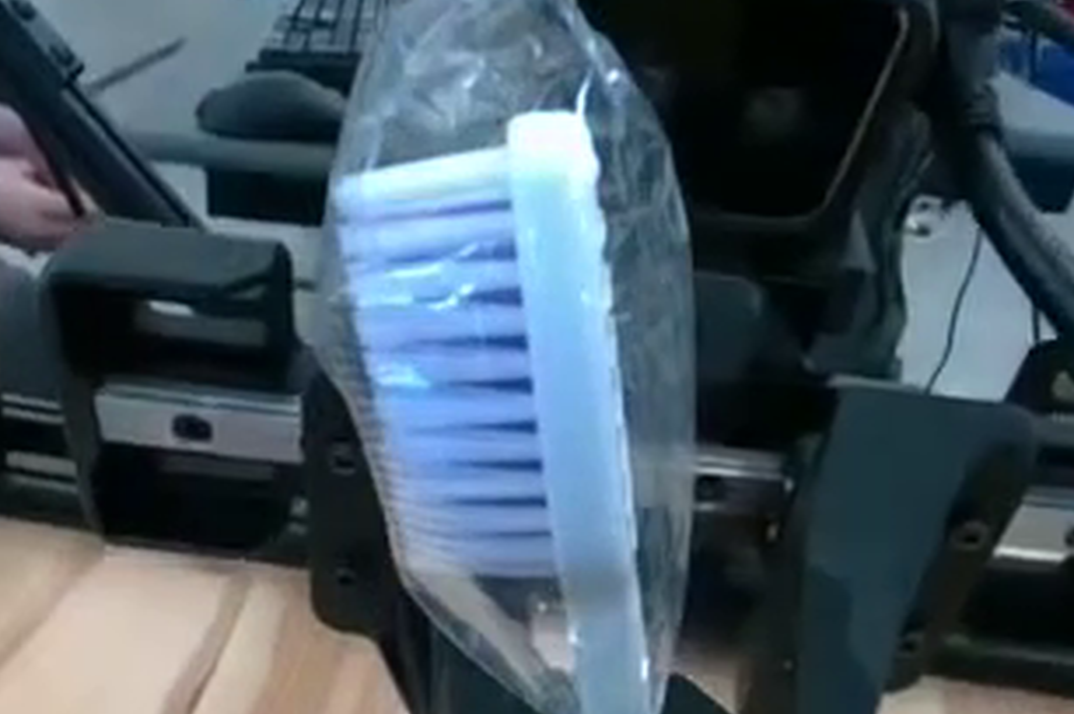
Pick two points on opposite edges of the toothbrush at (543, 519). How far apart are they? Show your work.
Real size ≈ 2.0 cm
Edges: (394, 538), (634, 509)
Size in the image = sqrt((634 - 394)^2 + (538 - 509)^2) = 242 px
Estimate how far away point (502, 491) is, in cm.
8.8
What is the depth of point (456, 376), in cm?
8.7
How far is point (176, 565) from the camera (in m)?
0.507
